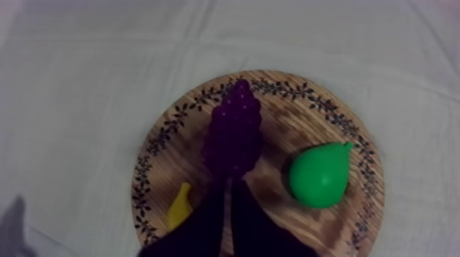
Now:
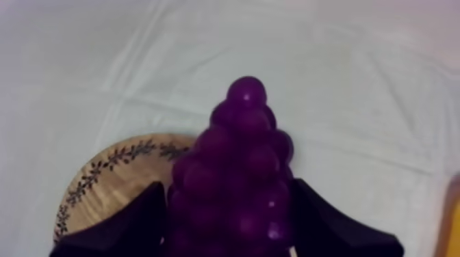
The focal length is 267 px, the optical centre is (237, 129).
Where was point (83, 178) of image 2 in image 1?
[165, 123]
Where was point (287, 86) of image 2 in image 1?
[356, 28]
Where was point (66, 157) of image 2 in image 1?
[140, 106]
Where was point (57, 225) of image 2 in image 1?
[136, 178]
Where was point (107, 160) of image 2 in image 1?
[193, 101]
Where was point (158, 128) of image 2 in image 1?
[245, 67]
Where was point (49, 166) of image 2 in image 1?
[119, 119]
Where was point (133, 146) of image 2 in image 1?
[222, 85]
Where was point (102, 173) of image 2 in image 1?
[189, 115]
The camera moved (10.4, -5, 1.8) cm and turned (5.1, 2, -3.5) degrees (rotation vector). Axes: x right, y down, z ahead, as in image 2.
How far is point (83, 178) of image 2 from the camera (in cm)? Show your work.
Same point in image 1: (165, 123)
Lens distortion: too large to triangulate
Depth ≈ 30.8 cm
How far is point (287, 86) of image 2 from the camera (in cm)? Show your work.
Same point in image 1: (356, 28)
Lens distortion: too large to triangulate
Depth ≈ 34.2 cm
